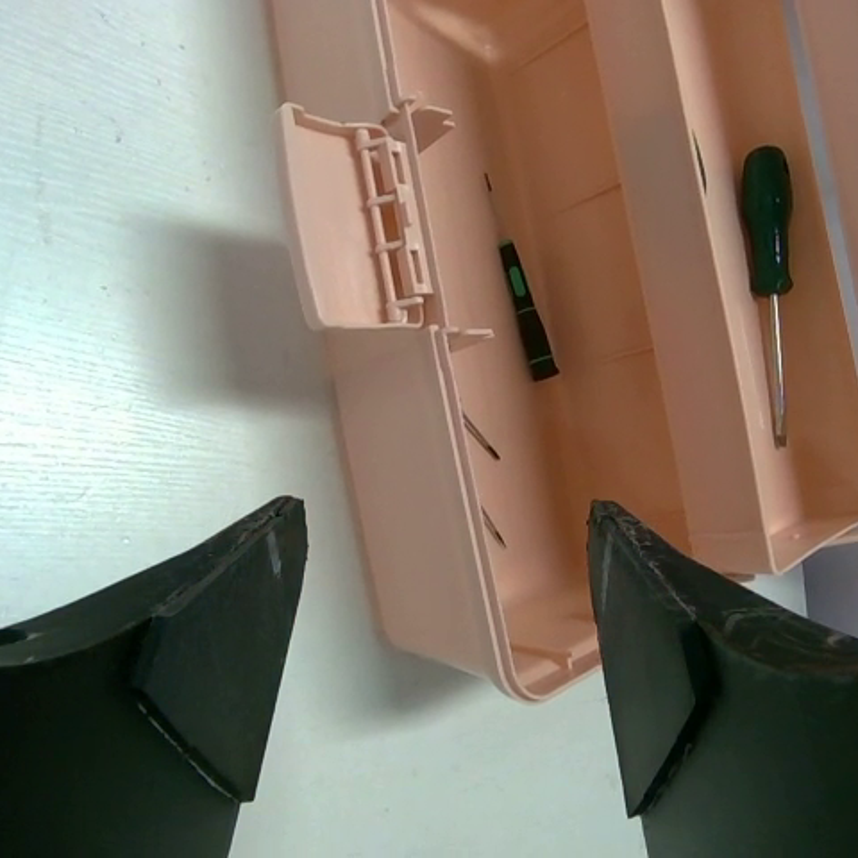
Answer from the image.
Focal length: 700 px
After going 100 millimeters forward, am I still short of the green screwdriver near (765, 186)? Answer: Yes
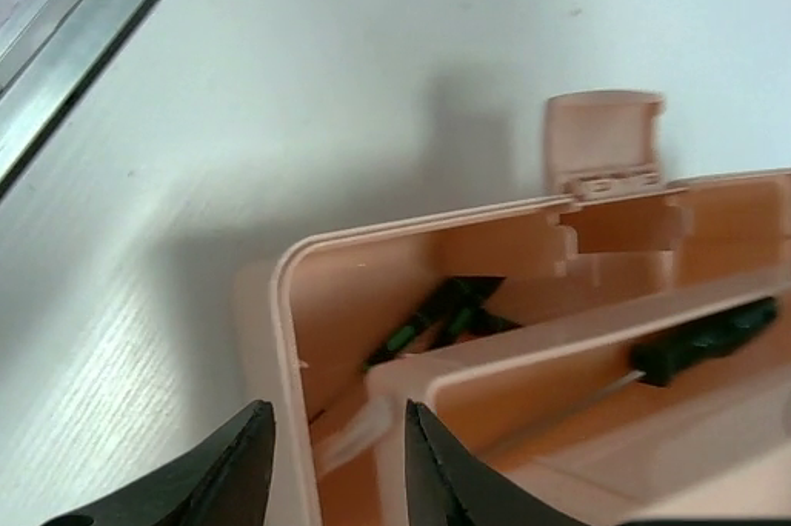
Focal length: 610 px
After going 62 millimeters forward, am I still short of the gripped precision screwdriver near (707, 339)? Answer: Yes
